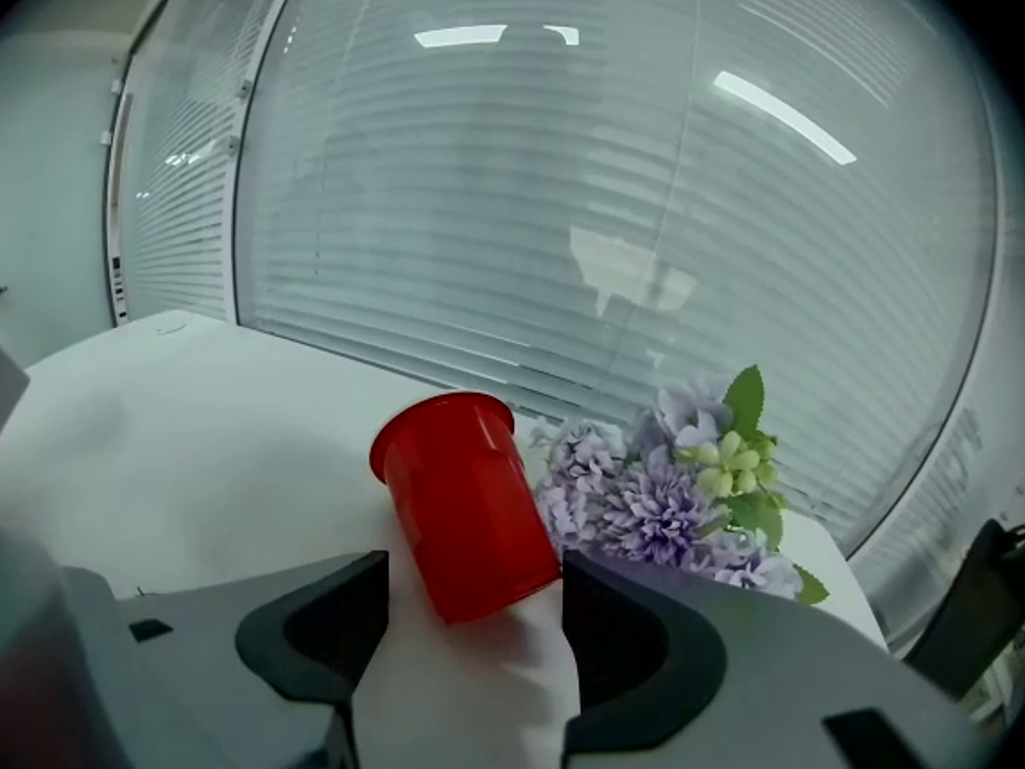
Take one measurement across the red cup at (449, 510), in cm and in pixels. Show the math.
Real size ≈ 5.1 cm
Opposite edges: (403, 532), (525, 476)
Size in pixels = √((525 − 403)² + (532 − 476)²) = 134 px
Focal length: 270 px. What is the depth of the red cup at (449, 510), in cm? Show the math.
Distance from the camera = focal length × real size / size in pixels = 270 × 5.1 / 134 = 10.3 cm
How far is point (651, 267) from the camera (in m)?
0.19
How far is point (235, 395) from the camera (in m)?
0.20
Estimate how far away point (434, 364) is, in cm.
29.0
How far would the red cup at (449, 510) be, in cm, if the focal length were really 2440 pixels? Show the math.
Distance from the camera = focal length × real size / size in pixels = 2440 × 5.1 / 134 = 92.9 cm
